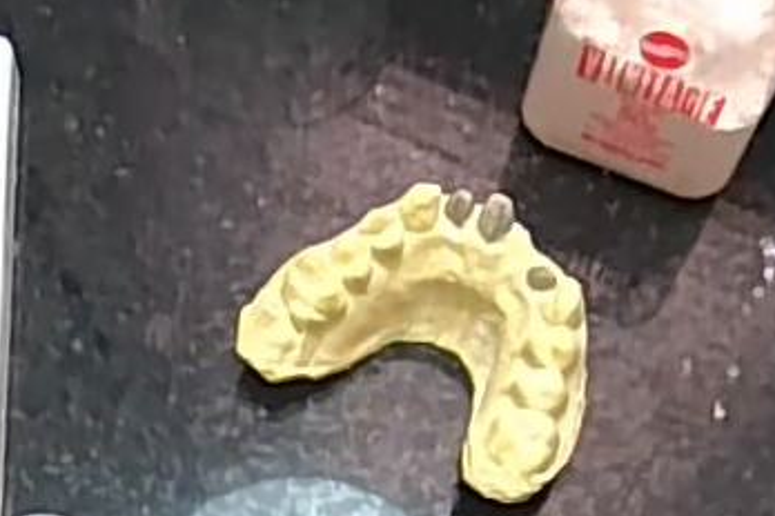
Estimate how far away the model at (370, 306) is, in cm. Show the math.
Edge pixels: (260, 286), (573, 454)
Actual size: about 5.8 cm
Size in the image = sqrt((573 - 260)^2 + (454 - 286)^2) = 355 px
Focal length: about 1340 px
Distance = focal length * actual size / size in the image = 1340 * 5.8 / 355 = 21.9 cm
